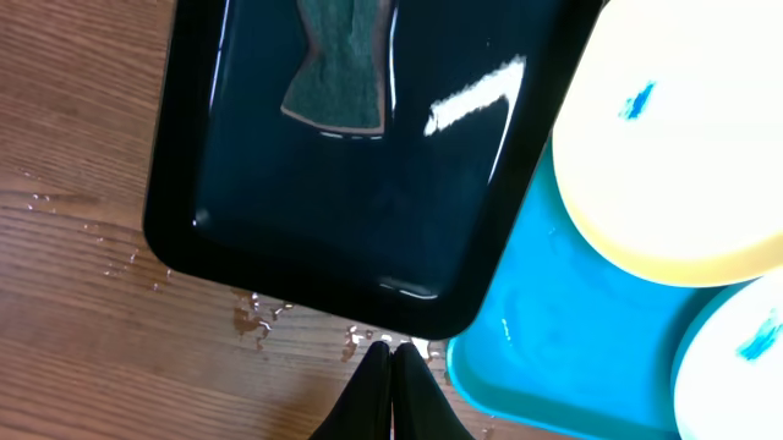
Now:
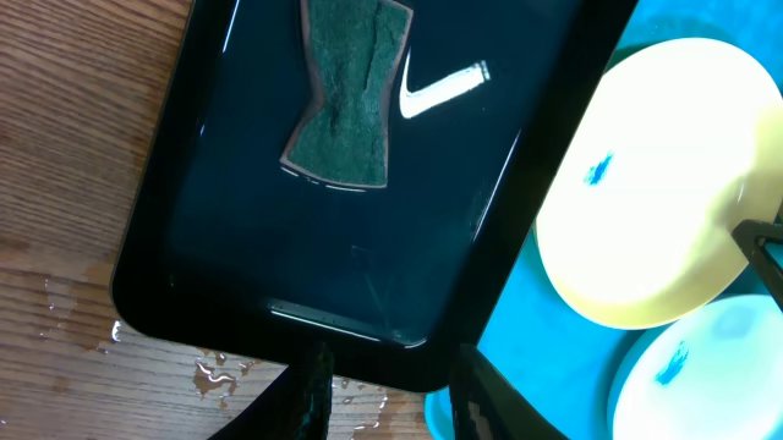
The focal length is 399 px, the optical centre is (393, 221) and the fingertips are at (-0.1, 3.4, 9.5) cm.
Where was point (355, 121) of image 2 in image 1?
[343, 65]
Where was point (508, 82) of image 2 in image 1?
[515, 5]
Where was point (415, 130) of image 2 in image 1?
[415, 72]
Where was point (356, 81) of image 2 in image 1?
[339, 23]
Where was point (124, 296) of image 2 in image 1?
[156, 241]
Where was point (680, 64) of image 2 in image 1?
out of view
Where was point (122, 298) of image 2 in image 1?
[155, 243]
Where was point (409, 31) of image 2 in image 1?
out of view
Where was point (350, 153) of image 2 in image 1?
[340, 97]
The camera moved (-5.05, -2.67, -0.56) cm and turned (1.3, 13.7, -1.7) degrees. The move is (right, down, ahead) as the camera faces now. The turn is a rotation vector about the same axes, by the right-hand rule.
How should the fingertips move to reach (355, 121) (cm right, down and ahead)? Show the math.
Match in image 1: (343, 65)
Lens distortion: small
Without the rotation = (343, 65) rotated by (-1.3, -13.7, 1.7) degrees = (247, 63)
Shift in x = 247 - 355 = -108 px
Pixels from centre = 247 - 393 = -146 px
Depth = (focal length × move right - pixels from centre × move ahead) / shift = (399 × (-5.05) - (-146) × (-0.56)) / (-108) = (-2014.95 - 81.76) / (-108) = -2096.71 / (-108) = 19.4 cm
Right of the camera = (x - centre x) × depth / focal length = (355 - 393) × 19.4 / 399 = -1.8 cm
Down from the camera = (y - centre y) × depth / focal length = (121 - 221) × 19.4 / 399 = -4.9 cm
Offset = (right, down, depth) - fingertips = (-1.8, -4.9, 19.4) - (-0.1, 3.4, 9.5) = (-1.7, -8.3, 9.9) cm
Between the fingers? no
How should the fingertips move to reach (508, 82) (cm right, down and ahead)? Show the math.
Match in image 1: (515, 5)
Lens distortion: small
Without the rotation = (515, 5) rotated by (-1.3, -13.7, 1.7) degrees = (421, 28)
Shift in x = 421 - 508 = -87 px
Pixels from centre = 421 - 393 = 28 px
Depth = (focal length × move right - pixels from centre × move ahead) / shift = (399 × (-5.05) - 28 × (-0.56)) / (-87) = (-2014.95 - (-15.68)) / (-87) = -1999.27 / (-87) = 23.0 cm
Right of the camera = (x - centre x) × depth / focal length = (508 - 393) × 23.0 / 399 = 6.6 cm
Down from the camera = (y - centre y) × depth / focal length = (82 - 221) × 23.0 / 399 = -8.0 cm
Offset = (right, down, depth) - fingertips = (6.6, -8.0, 23.0) - (-0.1, 3.4, 9.5) = (6.7, -11.4, 13.5) cm
Between the fingers? no
